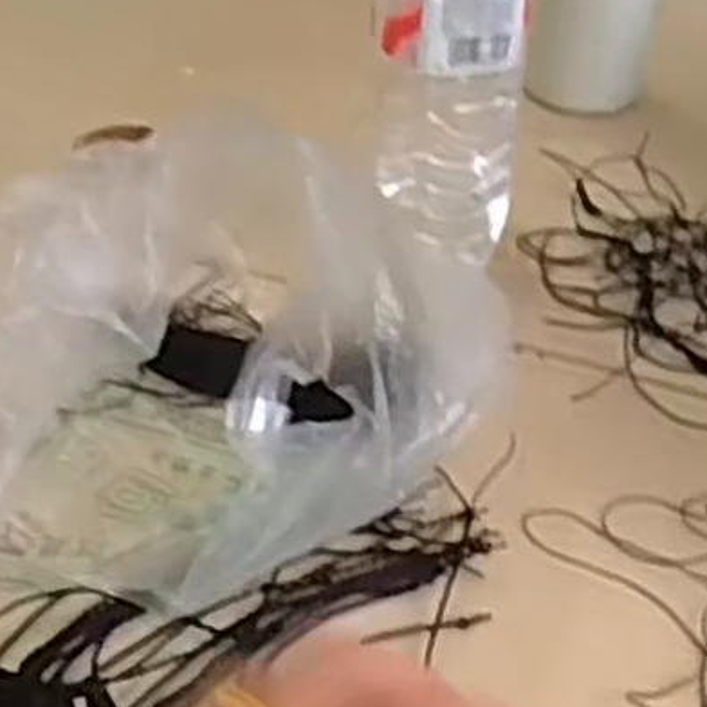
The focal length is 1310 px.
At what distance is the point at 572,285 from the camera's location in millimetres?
628

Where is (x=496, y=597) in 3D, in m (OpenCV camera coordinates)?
(0.052, 0.088, 0.463)

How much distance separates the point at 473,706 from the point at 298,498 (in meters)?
0.18

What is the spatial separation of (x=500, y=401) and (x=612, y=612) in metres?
0.12

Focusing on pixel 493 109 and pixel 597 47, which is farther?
pixel 597 47

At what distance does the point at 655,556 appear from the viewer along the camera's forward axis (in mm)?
483

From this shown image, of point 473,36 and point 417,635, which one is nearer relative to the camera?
point 417,635

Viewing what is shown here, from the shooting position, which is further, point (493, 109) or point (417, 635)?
point (493, 109)

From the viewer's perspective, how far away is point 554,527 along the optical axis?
494 millimetres

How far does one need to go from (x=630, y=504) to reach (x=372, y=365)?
0.15m

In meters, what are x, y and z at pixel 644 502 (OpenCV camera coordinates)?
(0.115, 0.059, 0.508)

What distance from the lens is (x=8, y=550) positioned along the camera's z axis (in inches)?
18.57

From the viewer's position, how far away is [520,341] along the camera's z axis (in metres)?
0.59

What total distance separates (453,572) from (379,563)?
0.090 ft

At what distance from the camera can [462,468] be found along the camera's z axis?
0.52 meters

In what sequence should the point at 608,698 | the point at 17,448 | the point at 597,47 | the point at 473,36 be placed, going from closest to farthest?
the point at 608,698 < the point at 17,448 < the point at 473,36 < the point at 597,47

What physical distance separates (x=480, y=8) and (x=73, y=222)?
0.624ft

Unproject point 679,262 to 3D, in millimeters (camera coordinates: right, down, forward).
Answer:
(158, -44, 635)

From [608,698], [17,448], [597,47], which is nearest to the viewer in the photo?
[608,698]

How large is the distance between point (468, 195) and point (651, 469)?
0.590ft

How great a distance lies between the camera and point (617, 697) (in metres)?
0.42

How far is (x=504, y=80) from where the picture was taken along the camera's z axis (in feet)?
1.95

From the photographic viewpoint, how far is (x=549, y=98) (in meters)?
0.78
